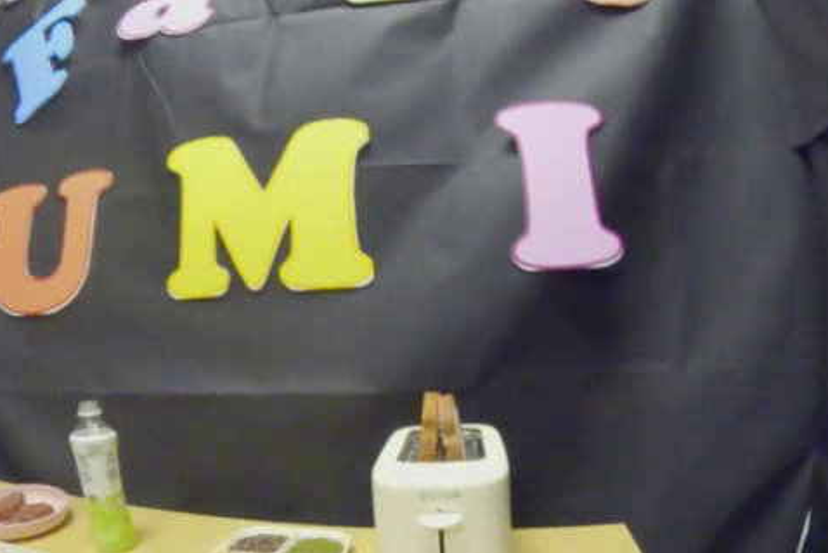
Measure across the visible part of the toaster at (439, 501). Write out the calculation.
True size: about 11.6 cm
Endpoints: (373, 507), (509, 496)
Size in the image = sqrt((509 - 373)^2 + (507 - 496)^2) = 136 px
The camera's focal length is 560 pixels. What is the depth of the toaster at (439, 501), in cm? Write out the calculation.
Distance from the camera = focal length * true size / size in the image = 560 * 11.6 / 136 = 47.8 cm
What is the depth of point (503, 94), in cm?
76.8
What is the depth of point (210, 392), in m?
0.800
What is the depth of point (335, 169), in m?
0.787
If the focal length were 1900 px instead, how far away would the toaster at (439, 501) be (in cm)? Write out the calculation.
Distance from the camera = focal length * true size / size in the image = 1900 * 11.6 / 136 = 162.1 cm
